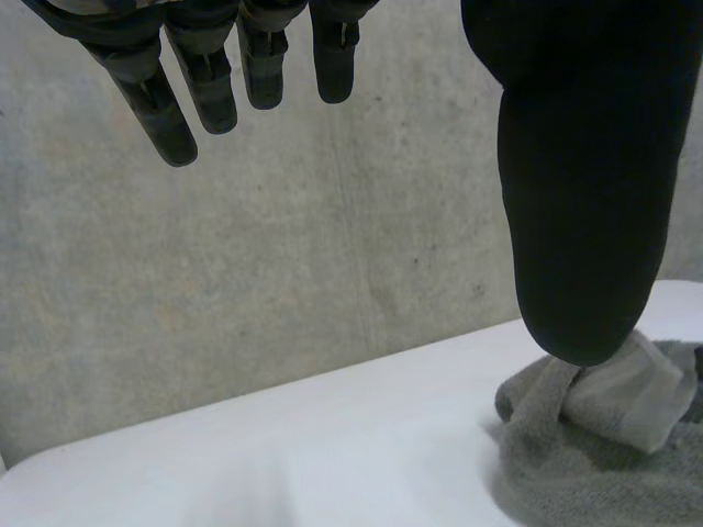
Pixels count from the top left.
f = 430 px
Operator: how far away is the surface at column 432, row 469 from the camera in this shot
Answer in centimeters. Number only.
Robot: 45.2
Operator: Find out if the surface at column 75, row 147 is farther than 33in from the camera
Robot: no
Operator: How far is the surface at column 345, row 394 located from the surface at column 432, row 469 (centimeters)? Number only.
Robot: 21.2
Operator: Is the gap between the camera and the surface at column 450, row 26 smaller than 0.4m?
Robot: no
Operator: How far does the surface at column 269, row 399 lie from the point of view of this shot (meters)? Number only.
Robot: 0.663
